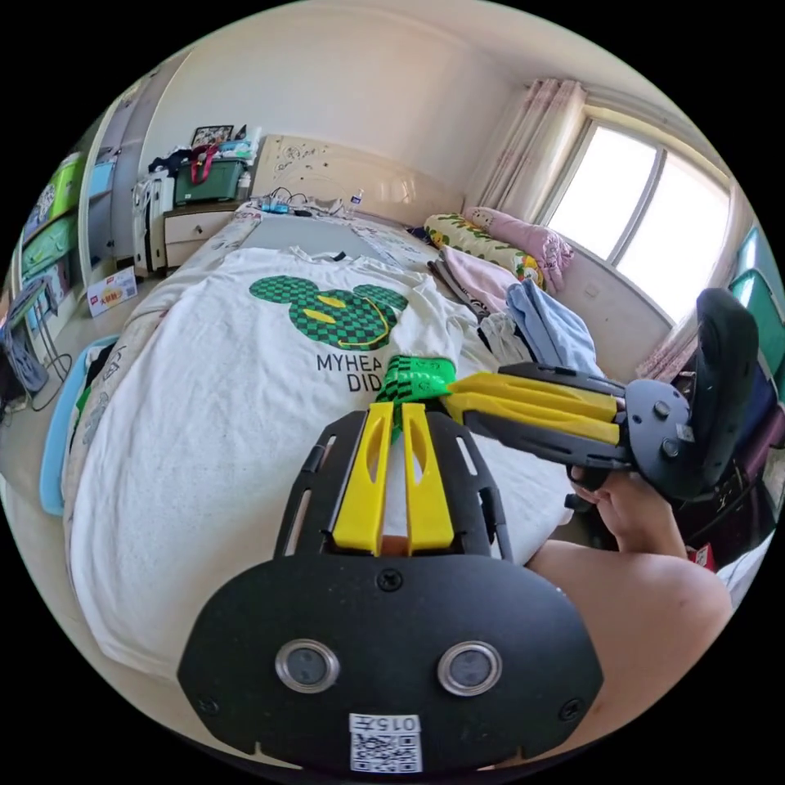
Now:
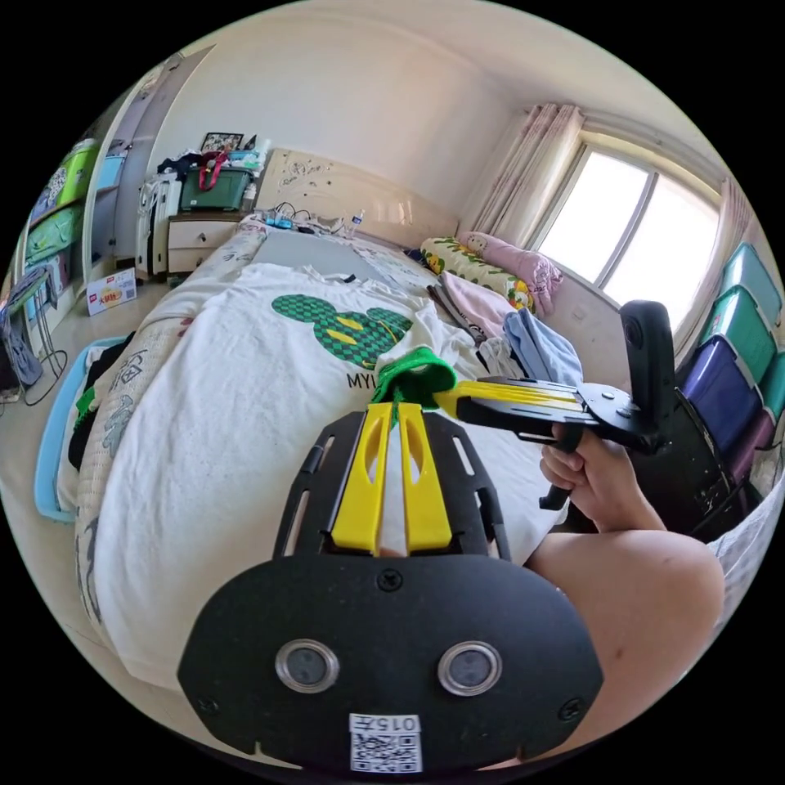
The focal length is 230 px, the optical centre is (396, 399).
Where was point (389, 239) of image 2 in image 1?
[391, 218]
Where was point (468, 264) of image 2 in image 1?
[474, 240]
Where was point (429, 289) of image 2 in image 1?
[430, 264]
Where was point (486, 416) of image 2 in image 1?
moved
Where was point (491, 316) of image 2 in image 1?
[494, 290]
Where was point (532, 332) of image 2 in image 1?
[538, 305]
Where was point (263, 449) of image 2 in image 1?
[212, 441]
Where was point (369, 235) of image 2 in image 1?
[370, 215]
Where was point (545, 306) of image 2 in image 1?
[555, 282]
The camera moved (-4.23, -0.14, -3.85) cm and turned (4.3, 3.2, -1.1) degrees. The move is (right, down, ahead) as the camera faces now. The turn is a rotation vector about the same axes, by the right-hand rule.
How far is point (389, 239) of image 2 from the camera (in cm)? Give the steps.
Same point in image 1: (391, 218)
Lens distortion: too large to triangulate
Depth: about 196.3 cm
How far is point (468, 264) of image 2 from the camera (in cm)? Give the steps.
Same point in image 1: (474, 240)
Lens distortion: too large to triangulate
Depth: about 135.8 cm
